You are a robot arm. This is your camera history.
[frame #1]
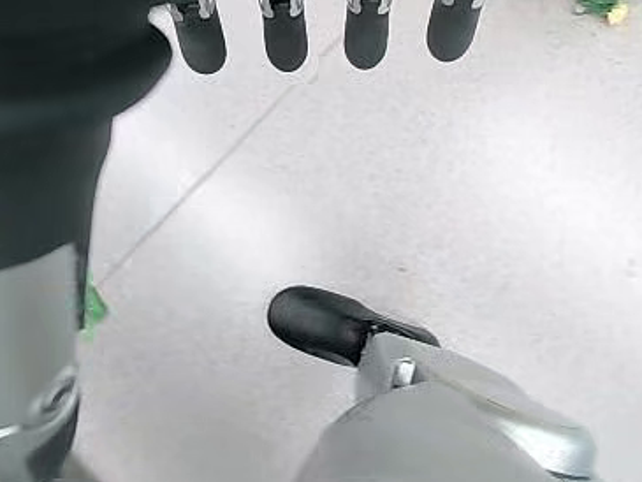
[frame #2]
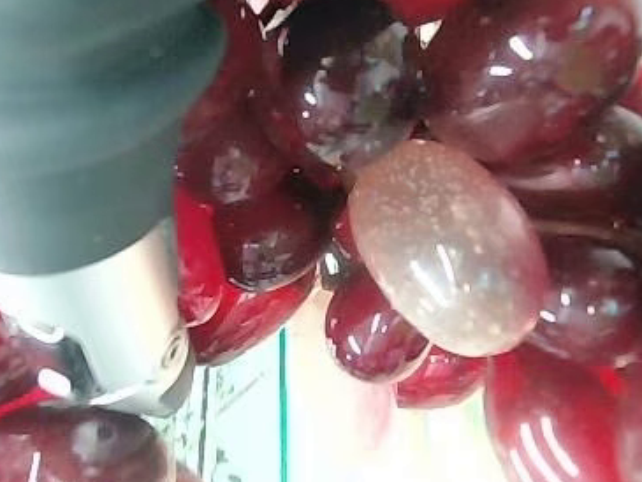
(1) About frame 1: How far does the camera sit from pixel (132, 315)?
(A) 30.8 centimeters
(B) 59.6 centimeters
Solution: B
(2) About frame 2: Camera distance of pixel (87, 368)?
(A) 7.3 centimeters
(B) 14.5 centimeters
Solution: A
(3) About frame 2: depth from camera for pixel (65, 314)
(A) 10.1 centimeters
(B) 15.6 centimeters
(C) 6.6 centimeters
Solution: C
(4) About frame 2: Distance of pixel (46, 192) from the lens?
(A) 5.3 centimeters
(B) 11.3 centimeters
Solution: A
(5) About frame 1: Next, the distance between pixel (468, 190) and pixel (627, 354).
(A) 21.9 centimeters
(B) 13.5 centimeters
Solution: A
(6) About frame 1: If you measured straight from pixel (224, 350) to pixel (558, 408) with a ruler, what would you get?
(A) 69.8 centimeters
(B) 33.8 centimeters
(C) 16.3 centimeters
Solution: B
